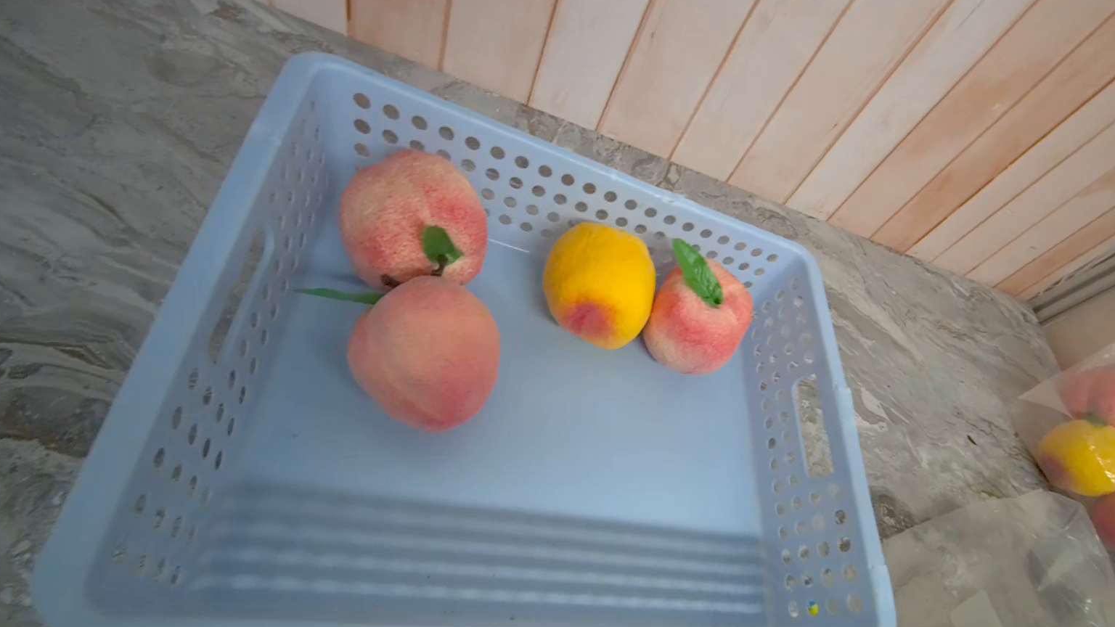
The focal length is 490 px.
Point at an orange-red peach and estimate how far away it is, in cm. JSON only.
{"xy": [424, 344], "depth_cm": 22.2}
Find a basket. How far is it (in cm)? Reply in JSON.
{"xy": [642, 504], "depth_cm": 31.0}
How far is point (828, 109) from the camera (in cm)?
44.9
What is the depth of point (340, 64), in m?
0.25
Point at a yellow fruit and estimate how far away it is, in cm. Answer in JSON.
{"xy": [598, 274], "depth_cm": 29.3}
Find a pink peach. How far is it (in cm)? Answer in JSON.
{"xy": [695, 334], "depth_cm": 31.6}
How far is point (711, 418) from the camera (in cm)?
36.2
